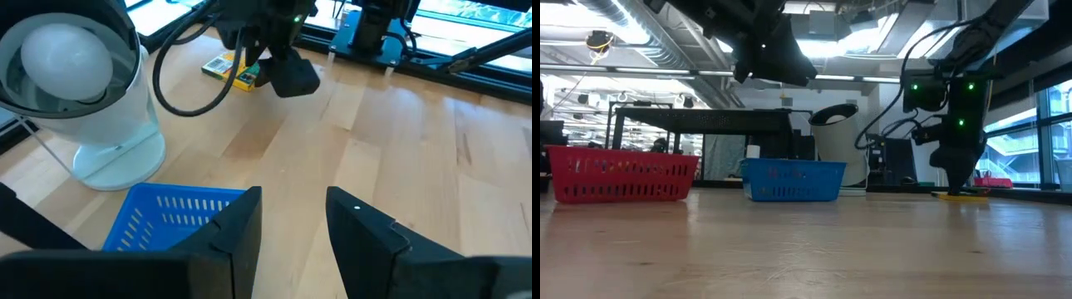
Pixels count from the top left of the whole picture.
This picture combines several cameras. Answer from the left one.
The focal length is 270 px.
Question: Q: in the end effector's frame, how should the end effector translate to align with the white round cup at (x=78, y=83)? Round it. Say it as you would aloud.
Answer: Left sixteen centimetres, then up three centimetres

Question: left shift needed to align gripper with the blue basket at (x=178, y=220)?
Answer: Yes

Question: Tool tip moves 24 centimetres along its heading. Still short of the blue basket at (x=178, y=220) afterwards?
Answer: No

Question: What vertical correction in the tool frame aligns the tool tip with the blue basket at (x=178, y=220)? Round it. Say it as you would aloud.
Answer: Down ten centimetres

